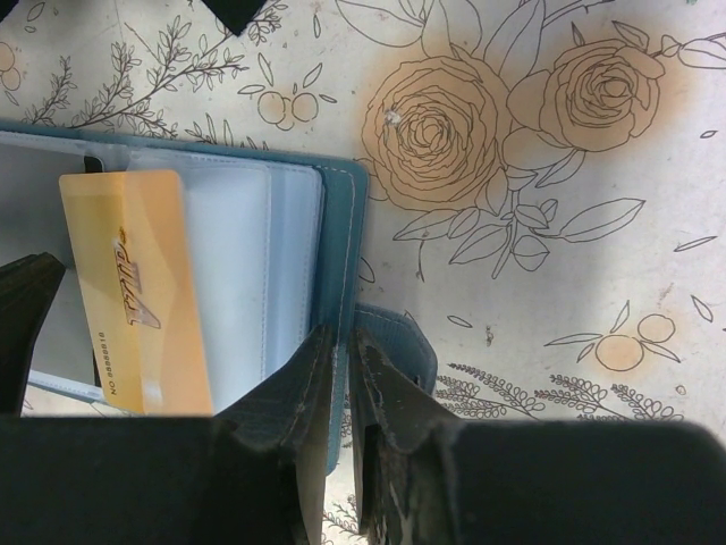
* **point (435, 382) distance to camera (centimeters):** 15.0
* **point (716, 166) camera range (centimeters):** 11.9
* **point (194, 86)-point (111, 412) closer to camera:** point (194, 86)
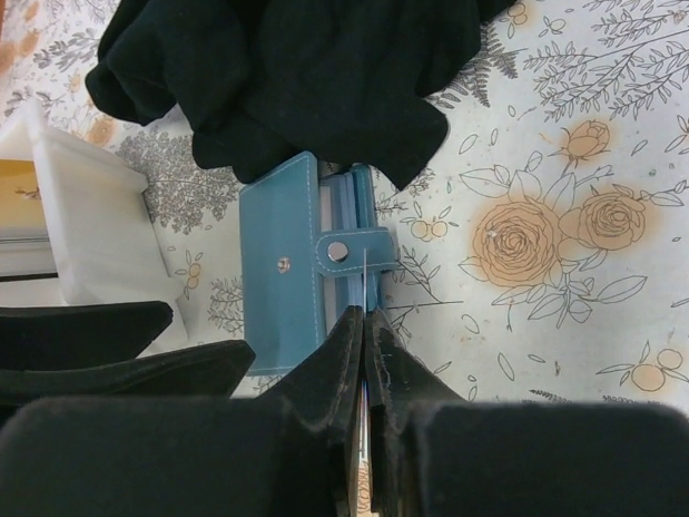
* **point (265, 32) distance to camera (centimeters):** 23.8
* **point (492, 337) camera range (centimeters):** 21.6
* **point (380, 68)-point (35, 125) closer to camera:** point (380, 68)
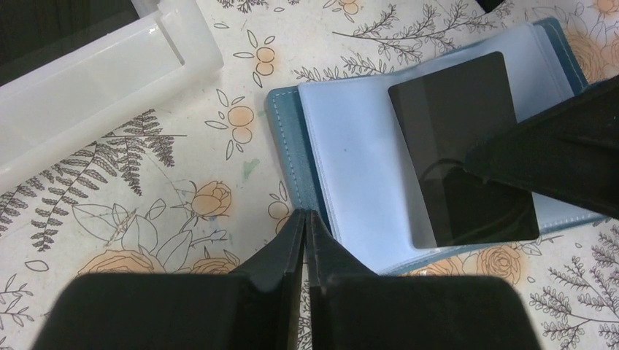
* **point (165, 75) distance to camera (centimeters):** 12.1
* **point (206, 173) camera range (centimeters):** 15.1
